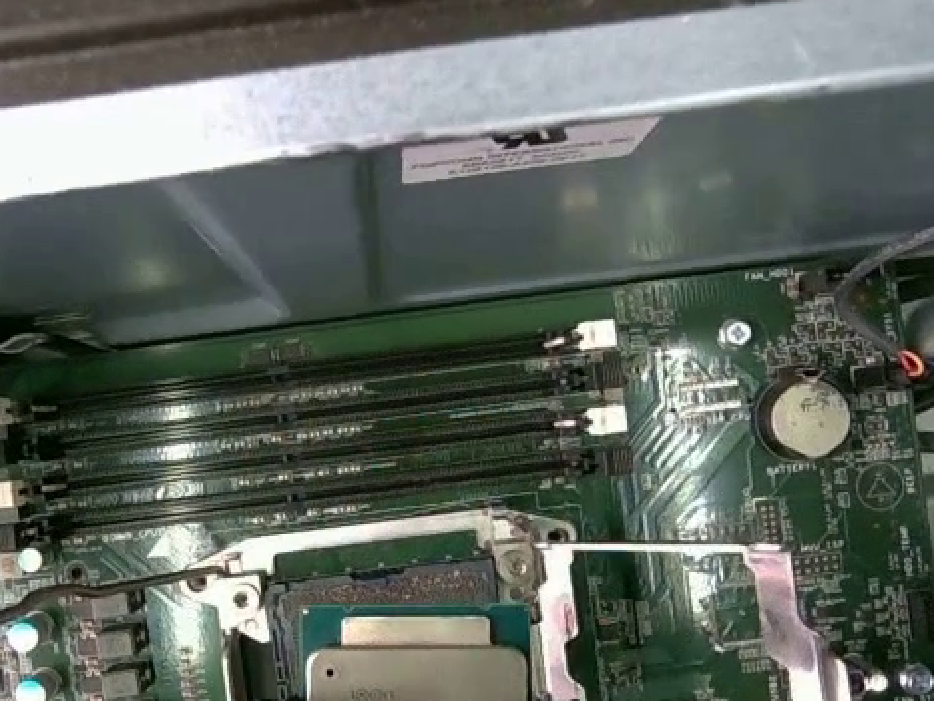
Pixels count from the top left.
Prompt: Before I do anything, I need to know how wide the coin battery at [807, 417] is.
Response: 2.3 cm

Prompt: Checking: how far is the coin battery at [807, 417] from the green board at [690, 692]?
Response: 7.7 cm

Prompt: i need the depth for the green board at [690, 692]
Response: 20.3 cm

